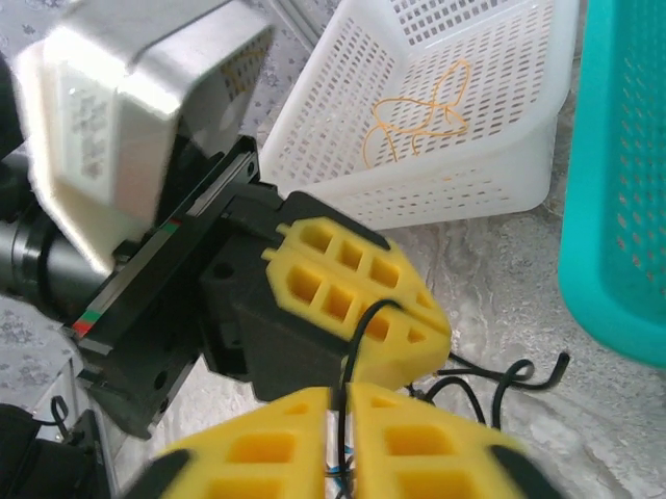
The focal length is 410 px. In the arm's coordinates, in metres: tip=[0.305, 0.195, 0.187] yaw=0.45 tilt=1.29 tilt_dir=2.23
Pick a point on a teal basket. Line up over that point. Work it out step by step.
Teal basket: at (614, 233)
Where the gripper would land: below the picture
Gap right in the picture ≈ 0.078 m
Gap up in the picture ≈ 0.070 m
Picture right, in the arm's axes = (cos(yaw), sin(yaw)) = (cos(0.45), sin(0.45)) = (0.900, 0.435)
Picture up, in the arm's axes = (-sin(yaw), cos(yaw)) = (-0.435, 0.900)
Move = gap right × picture right + gap up × picture up = 0.078 × (0.900, 0.435) + 0.070 × (-0.435, 0.900) = (0.040, 0.097) m
Goal = tip + move = (0.305, 0.195) + (0.040, 0.097) = (0.345, 0.292) m
Length of the move = √(0.040² + 0.097²) = 0.105 m
Lined up before moving (within 0.02 m)? 0.105 ≥ 0.02, so no
